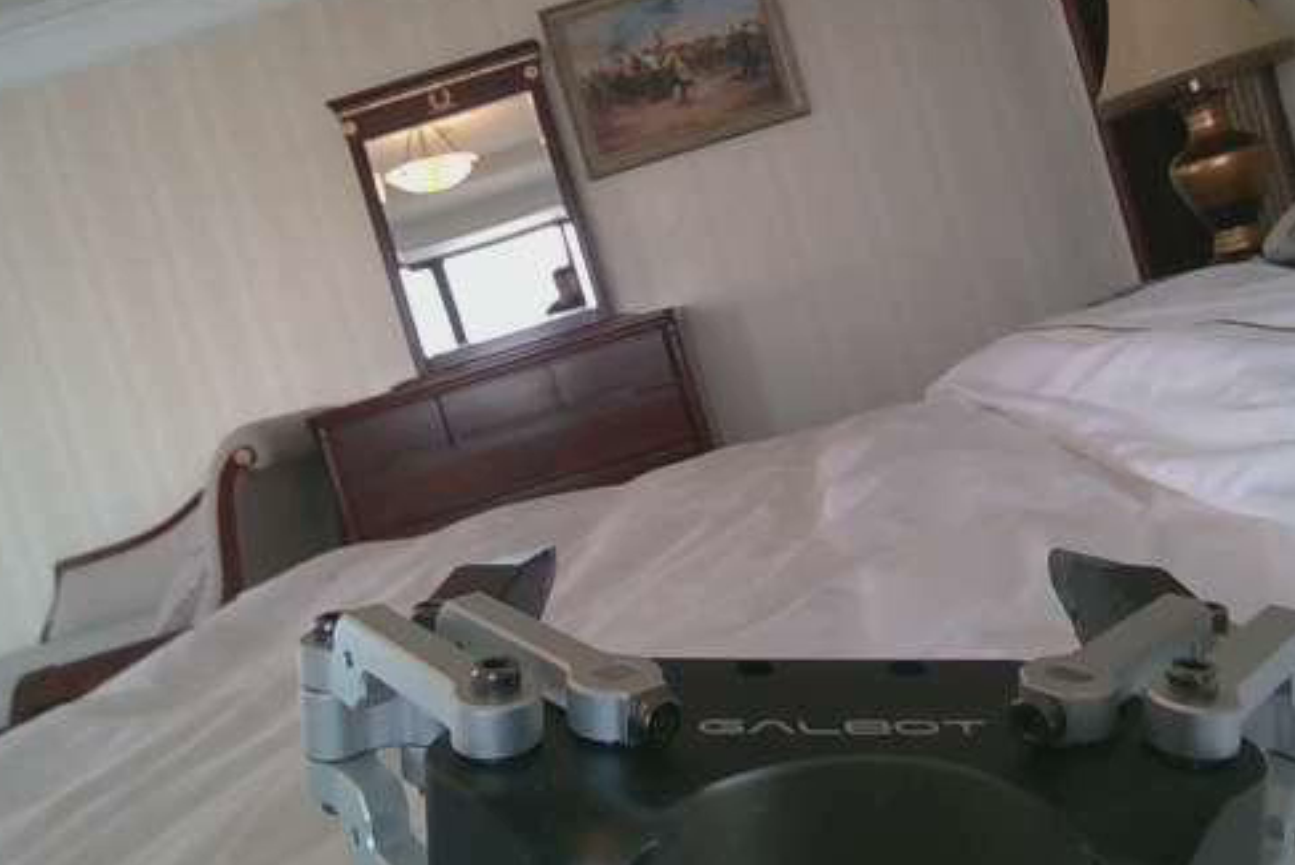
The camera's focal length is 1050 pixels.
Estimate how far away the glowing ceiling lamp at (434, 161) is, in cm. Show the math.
Actual size ~ 20.9 cm
Opposite edges: (415, 194), (448, 139)
Apparent size = sqrt((448 - 415)**2 + (194 - 139)**2) = 64 px
Distance from the camera = focal length * actual size / apparent size = 1050 * 20.9 / 64 = 342.9 cm
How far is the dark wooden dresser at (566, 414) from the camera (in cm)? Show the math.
Actual size ~ 109.7 cm
Opposite edges: (334, 486), (693, 376)
Apparent size = sqrt((693 - 334)**2 + (486 - 376)**2) = 375 px
Distance from the camera = focal length * actual size / apparent size = 1050 * 109.7 / 375 = 307.2 cm
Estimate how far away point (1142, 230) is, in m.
3.326
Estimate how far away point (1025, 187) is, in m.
3.471
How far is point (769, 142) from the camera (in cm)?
345.9
